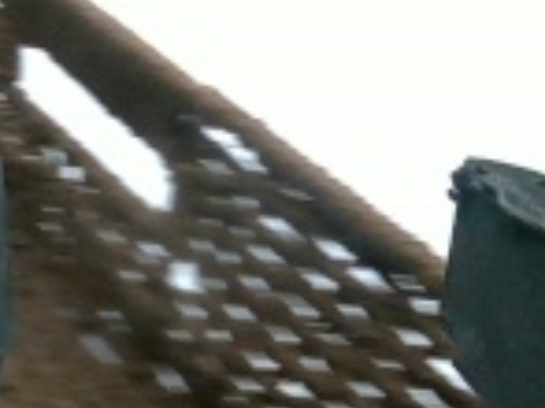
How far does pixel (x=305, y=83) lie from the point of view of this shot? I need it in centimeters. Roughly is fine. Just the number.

44

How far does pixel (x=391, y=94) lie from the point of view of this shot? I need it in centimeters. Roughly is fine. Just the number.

45

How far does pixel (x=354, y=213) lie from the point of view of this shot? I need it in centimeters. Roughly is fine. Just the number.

19

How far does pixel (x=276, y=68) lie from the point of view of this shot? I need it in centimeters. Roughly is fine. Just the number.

44

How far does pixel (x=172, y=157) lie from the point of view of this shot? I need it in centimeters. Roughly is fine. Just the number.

23

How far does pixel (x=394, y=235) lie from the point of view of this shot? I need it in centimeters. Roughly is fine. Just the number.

19

